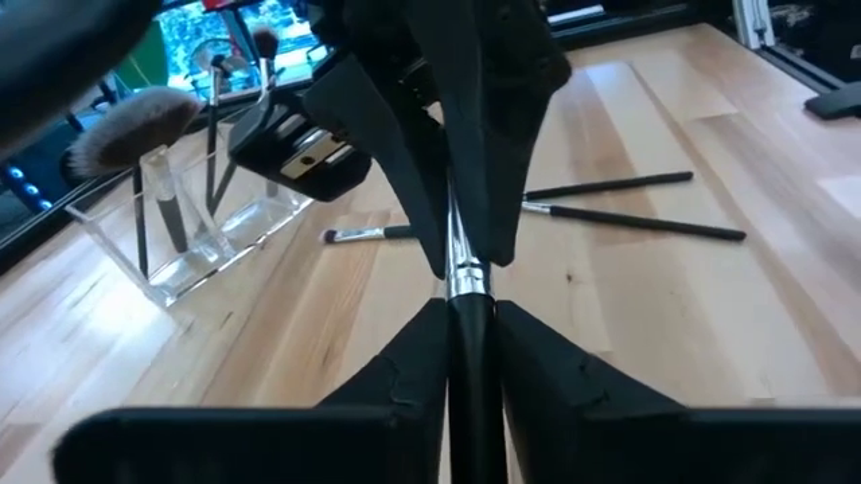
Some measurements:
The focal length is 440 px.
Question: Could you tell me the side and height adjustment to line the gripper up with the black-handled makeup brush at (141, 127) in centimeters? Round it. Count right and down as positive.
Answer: -18, -4

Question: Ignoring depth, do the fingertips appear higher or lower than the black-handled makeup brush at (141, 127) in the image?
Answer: lower

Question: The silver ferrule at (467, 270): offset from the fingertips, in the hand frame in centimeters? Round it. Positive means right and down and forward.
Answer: 0, -1, 1

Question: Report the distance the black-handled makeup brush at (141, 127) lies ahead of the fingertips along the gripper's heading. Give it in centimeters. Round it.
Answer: 16

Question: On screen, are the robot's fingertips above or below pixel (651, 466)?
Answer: above

